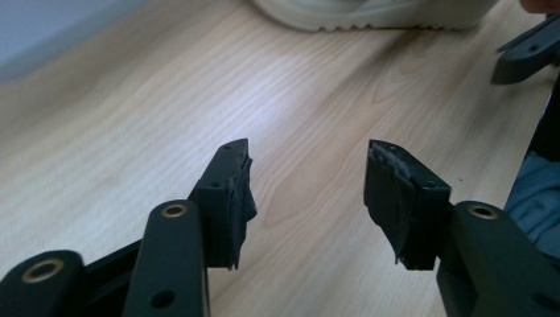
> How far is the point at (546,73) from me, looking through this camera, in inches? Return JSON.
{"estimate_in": 11.9}
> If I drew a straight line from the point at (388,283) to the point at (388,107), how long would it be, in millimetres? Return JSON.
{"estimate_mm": 127}
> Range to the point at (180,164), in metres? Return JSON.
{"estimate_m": 0.164}
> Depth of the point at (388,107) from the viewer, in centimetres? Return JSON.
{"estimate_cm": 22.3}
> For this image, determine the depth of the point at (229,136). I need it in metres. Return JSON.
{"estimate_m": 0.179}
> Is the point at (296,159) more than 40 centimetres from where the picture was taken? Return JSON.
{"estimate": false}
